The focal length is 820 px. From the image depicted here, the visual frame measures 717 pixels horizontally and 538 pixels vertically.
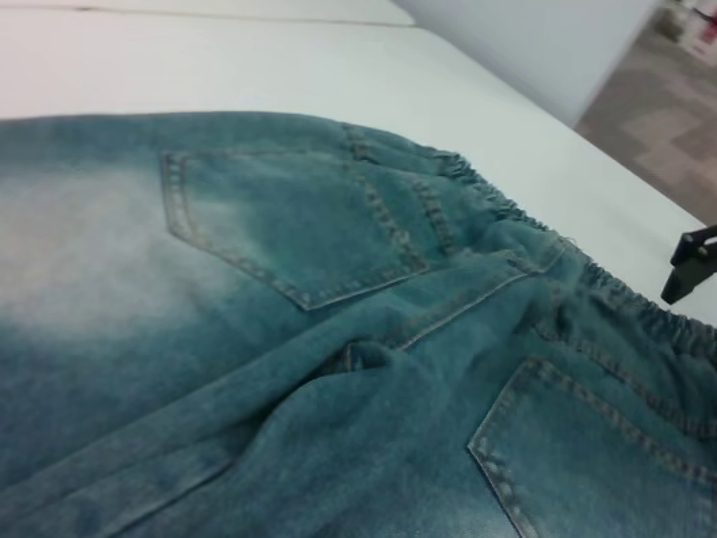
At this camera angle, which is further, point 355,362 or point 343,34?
point 343,34

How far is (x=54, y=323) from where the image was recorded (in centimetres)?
28.7

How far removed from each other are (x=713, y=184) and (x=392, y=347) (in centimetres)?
362.0

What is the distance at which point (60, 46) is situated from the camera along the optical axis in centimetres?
46.1

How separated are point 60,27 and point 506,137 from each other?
384 mm

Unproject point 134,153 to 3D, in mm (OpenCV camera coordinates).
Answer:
(-104, -54, 386)

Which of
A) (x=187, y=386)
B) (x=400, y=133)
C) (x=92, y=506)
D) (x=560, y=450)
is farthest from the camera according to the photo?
(x=400, y=133)

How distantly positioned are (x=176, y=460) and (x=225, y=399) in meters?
0.028

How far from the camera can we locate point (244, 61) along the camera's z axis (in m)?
0.572

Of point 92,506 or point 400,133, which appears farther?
point 400,133

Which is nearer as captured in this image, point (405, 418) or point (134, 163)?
point (405, 418)

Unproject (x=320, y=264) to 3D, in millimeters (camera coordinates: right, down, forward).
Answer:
(-18, -2, 382)

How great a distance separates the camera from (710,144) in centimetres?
416.7

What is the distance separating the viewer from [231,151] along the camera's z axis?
1.379 ft

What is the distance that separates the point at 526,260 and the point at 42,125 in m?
0.253

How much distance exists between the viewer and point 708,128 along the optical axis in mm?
4479

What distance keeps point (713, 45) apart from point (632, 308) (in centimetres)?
610.6

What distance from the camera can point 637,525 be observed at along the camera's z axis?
0.352m

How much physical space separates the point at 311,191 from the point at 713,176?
3683 millimetres

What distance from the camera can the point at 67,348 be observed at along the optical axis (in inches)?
11.08

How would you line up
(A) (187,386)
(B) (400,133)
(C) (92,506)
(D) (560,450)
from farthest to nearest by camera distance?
(B) (400,133), (D) (560,450), (A) (187,386), (C) (92,506)

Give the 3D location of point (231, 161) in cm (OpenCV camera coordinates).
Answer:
(-6.4, -5.4, 41.4)

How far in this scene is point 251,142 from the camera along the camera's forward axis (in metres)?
0.436
